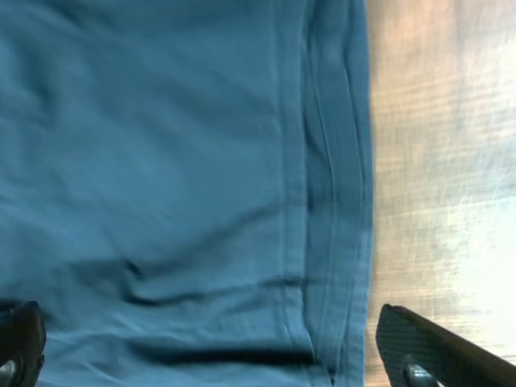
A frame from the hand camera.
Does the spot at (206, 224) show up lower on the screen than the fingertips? No.
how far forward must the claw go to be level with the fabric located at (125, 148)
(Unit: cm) 11.4 cm in the pointing direction.
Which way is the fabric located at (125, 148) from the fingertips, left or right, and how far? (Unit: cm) 5.2 cm left.
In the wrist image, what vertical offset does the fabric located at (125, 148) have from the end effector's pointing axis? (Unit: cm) Approximately 1.3 cm up.
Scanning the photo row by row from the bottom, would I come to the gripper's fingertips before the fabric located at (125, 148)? Yes.
